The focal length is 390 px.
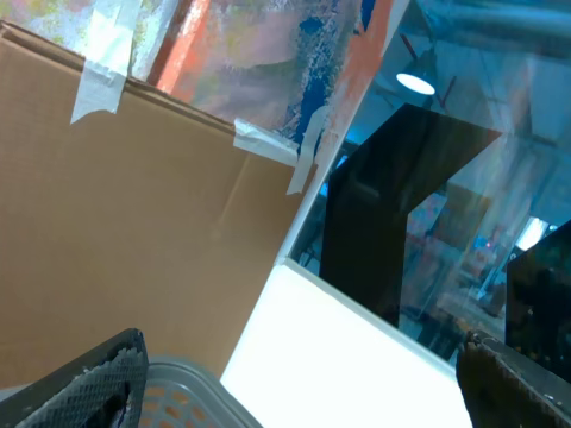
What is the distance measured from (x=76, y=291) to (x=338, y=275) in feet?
1.64

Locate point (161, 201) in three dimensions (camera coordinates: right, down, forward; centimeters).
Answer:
(-18.2, -1.8, 57.5)

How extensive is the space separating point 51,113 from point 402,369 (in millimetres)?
686

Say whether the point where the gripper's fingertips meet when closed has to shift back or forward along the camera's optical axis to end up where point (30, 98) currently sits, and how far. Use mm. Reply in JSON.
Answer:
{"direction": "forward", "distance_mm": 306}

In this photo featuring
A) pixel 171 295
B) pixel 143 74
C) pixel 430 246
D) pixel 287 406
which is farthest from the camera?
pixel 287 406

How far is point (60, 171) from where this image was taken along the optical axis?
0.45 metres

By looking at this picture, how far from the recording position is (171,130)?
1.757 feet

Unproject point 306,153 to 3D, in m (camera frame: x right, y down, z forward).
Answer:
(0.043, -0.123, 0.792)

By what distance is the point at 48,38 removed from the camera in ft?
1.30

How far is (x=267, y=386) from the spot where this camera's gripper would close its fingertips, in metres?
0.85

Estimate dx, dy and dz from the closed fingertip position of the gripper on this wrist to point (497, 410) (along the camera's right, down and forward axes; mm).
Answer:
(42, 7, -17)

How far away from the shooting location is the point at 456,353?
68.5cm

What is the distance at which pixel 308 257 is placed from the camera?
875 mm

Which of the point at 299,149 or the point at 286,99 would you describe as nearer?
the point at 286,99

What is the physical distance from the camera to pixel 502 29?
0.70 metres

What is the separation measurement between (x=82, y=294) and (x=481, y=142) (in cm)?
70.9

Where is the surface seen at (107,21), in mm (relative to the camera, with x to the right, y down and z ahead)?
(-194, -210, 427)

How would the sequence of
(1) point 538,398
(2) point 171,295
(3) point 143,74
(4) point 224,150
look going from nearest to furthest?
(1) point 538,398 < (3) point 143,74 < (4) point 224,150 < (2) point 171,295

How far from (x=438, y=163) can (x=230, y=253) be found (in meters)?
0.44

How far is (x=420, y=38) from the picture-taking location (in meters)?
0.79

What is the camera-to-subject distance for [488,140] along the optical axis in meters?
0.70

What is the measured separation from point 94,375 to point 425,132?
78.2 centimetres

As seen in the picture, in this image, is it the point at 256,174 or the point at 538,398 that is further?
the point at 256,174

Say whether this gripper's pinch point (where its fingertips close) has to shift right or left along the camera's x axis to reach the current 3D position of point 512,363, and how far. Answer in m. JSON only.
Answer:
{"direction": "right", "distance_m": 0.041}

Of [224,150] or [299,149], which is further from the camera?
[299,149]

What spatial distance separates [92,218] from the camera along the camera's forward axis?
19.92 inches

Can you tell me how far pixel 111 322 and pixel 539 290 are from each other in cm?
69.5
